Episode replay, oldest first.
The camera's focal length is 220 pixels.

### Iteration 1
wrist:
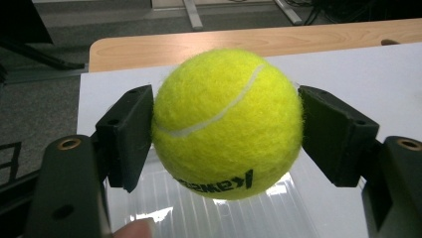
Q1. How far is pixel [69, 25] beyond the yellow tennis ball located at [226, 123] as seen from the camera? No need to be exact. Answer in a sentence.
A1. It's 128 centimetres farther away.

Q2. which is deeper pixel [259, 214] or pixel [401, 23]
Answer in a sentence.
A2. Pixel [401, 23] is farther.


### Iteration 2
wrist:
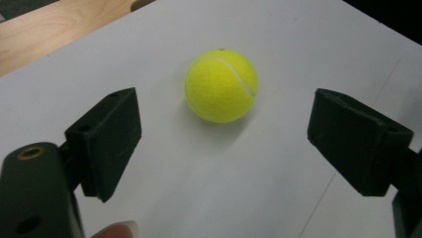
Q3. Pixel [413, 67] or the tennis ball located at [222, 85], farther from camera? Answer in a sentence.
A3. It would be pixel [413, 67].

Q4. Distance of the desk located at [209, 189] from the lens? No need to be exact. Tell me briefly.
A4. 19 centimetres from the camera.

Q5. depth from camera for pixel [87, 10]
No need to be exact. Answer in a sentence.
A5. It's roughly 30 centimetres from the lens.

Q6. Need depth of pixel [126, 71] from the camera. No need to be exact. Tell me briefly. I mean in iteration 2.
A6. Roughly 23 centimetres.

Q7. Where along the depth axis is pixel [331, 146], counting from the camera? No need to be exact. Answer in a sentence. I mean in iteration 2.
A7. I'd estimate 9 centimetres.

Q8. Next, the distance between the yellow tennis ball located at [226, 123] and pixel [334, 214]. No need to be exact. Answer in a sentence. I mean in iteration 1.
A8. They're about 18 centimetres apart.

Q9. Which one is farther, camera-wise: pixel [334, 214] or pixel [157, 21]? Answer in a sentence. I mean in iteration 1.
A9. Pixel [157, 21] is more distant.

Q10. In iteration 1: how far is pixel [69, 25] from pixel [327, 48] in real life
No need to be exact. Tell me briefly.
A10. 155 centimetres or so.

